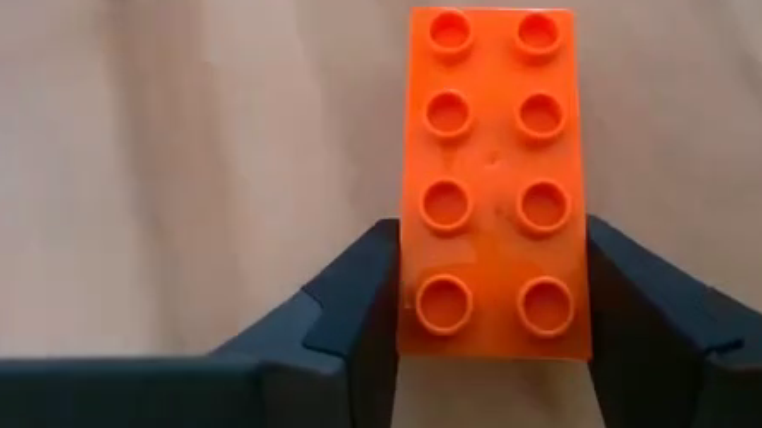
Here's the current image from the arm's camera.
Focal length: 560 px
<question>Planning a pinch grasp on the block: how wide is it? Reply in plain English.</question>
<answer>The width across the block works out to 0.031 meters.</answer>
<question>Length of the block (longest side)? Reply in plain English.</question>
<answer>The physical length of the block comes to roughly 0.063 meters.</answer>
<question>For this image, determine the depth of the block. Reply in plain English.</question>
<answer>The block appears at a camera distance of 0.098 meters.</answer>
